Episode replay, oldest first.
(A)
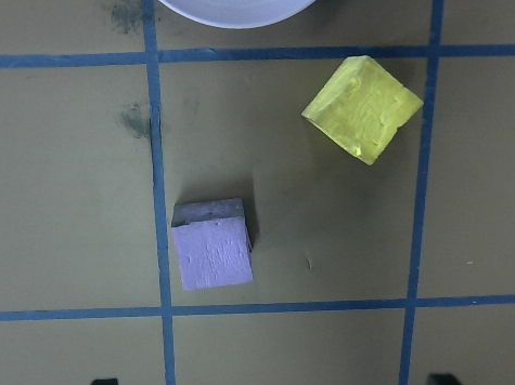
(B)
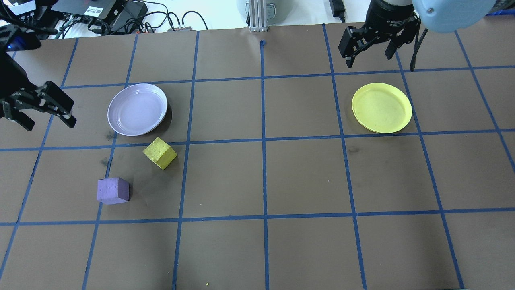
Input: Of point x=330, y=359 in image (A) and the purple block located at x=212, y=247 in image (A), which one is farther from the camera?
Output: Point x=330, y=359 in image (A)
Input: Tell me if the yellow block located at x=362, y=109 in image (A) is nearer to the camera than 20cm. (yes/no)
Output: No
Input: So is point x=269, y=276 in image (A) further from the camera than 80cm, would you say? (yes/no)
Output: No
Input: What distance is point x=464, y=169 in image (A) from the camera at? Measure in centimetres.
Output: 46.7cm
